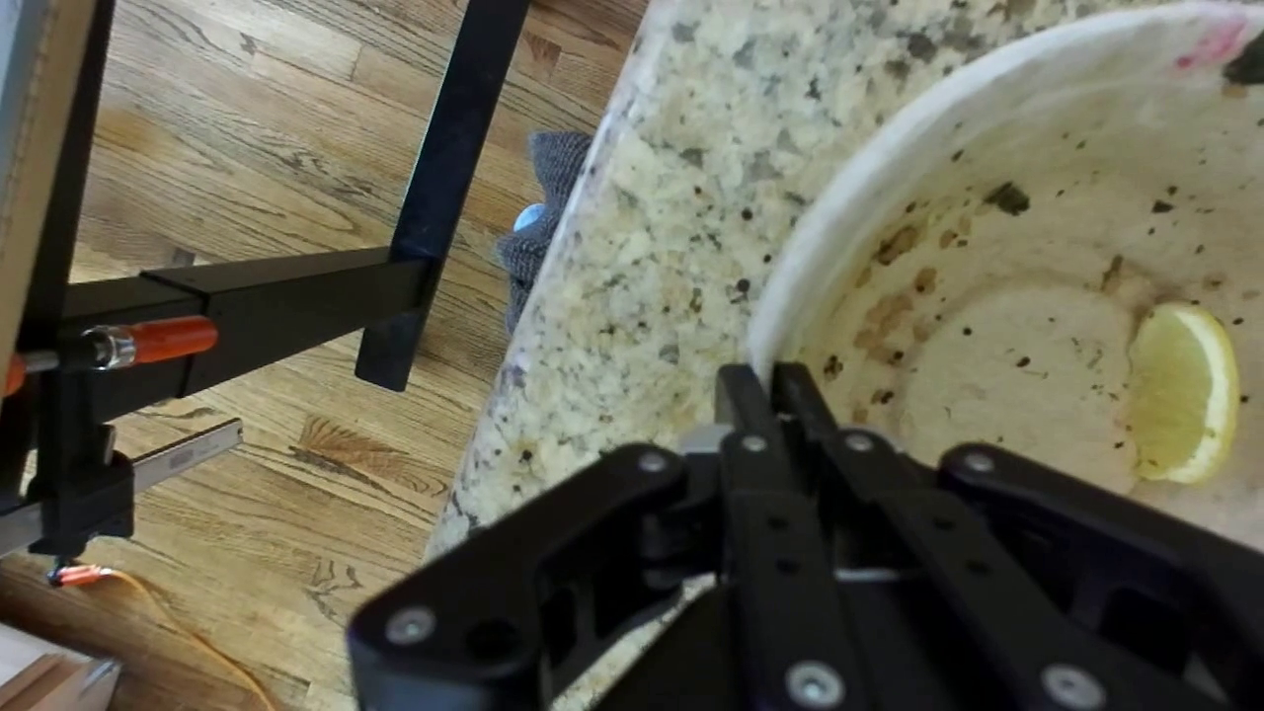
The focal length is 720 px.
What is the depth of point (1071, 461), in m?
0.23
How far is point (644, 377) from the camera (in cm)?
23.9
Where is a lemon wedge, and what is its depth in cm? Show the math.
Location: (1183, 396)
Edges: (1179, 483), (1188, 302)
Size in pixels = sqrt((1188 - 1179)^2 + (483 - 302)^2) = 181 px
Real size: about 5.4 cm
Depth = focal length * real size / size in pixels = 720 * 5.4 / 181 = 21.5 cm
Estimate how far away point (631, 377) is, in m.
0.24
